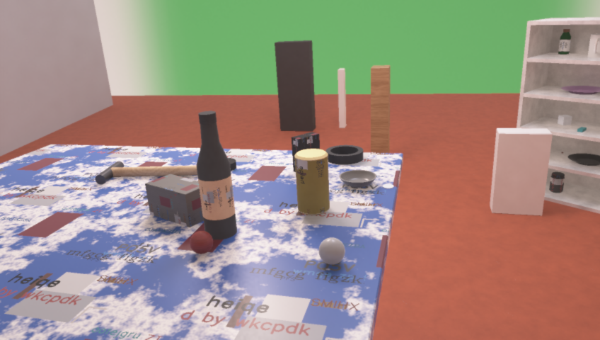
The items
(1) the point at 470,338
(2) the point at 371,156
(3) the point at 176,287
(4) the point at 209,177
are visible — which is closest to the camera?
(3) the point at 176,287

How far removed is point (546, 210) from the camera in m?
2.317

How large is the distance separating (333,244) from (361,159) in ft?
1.765

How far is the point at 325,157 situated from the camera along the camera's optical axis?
2.972 ft

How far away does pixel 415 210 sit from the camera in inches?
94.74

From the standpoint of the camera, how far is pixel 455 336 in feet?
4.879

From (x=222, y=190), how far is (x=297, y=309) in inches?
10.92

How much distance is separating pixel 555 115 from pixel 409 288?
1475 millimetres

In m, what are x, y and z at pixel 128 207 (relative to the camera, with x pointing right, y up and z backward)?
(-0.377, -0.083, -1.024)

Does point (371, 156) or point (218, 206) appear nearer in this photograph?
point (218, 206)

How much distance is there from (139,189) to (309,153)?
18.34 inches

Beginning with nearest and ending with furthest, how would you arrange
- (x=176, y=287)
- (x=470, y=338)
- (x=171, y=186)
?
(x=176, y=287)
(x=171, y=186)
(x=470, y=338)

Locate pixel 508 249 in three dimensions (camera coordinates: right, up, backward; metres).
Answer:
(0.886, -0.339, -1.981)

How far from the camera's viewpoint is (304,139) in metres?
1.153

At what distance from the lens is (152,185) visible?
94.7cm

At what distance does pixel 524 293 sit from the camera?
1.683 meters

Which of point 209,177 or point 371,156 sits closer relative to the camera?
point 209,177

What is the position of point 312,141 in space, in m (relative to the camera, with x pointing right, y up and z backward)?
(0.031, 0.072, -1.171)

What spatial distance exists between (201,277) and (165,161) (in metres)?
0.670

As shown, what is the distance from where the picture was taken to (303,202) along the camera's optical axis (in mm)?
929

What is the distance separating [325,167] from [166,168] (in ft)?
1.596

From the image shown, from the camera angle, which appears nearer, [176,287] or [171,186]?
[176,287]

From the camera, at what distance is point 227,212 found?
84.7 centimetres
